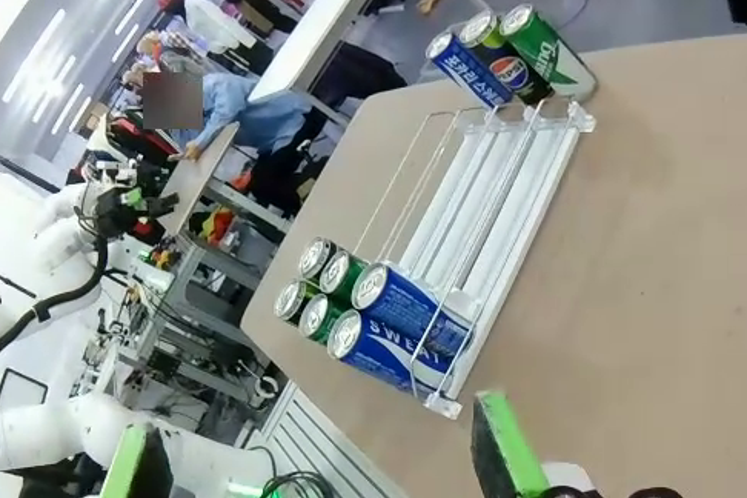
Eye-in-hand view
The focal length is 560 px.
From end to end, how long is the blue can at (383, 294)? 5 inches
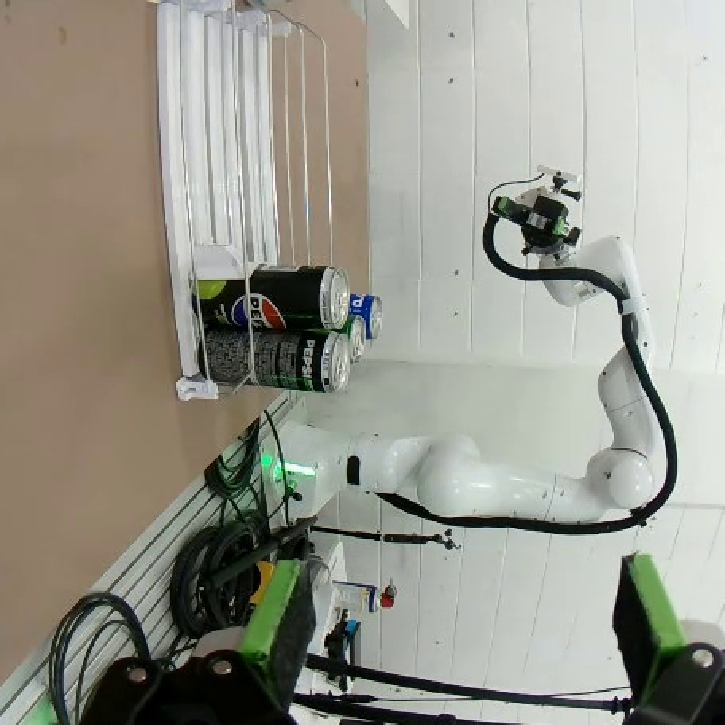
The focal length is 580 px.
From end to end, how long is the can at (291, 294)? 5 inches
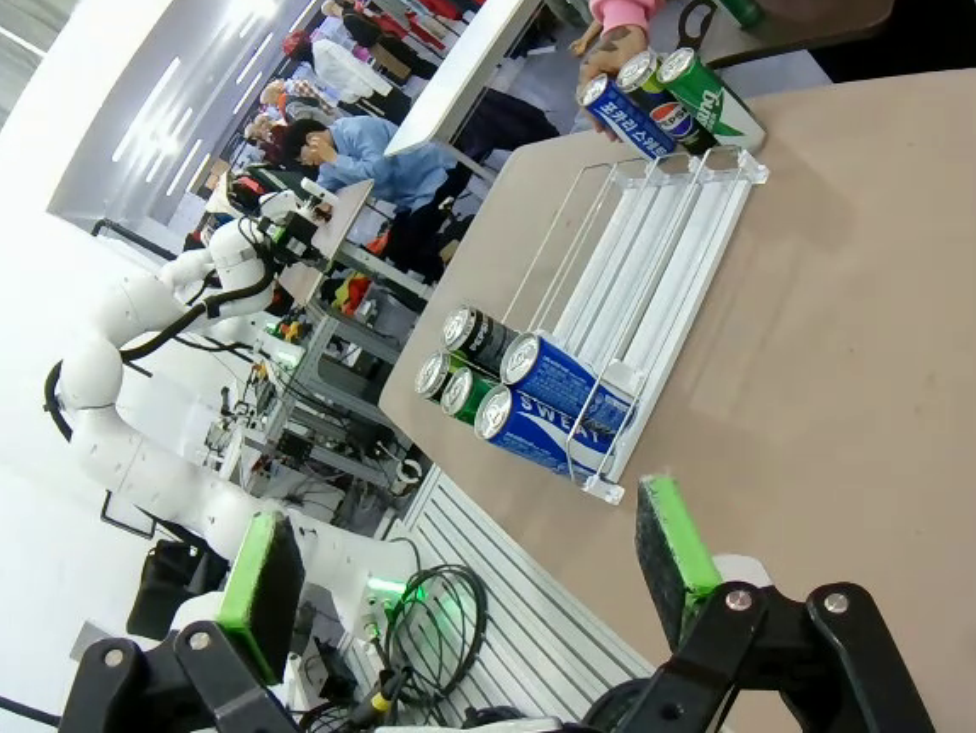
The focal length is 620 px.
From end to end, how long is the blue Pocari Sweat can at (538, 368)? 5 inches
